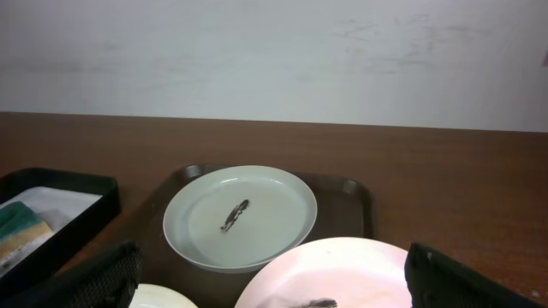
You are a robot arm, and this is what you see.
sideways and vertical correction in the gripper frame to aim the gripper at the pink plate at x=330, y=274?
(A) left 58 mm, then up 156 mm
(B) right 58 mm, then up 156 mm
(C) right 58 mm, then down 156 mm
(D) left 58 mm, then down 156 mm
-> C
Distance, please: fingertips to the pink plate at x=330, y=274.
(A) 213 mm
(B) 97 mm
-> A
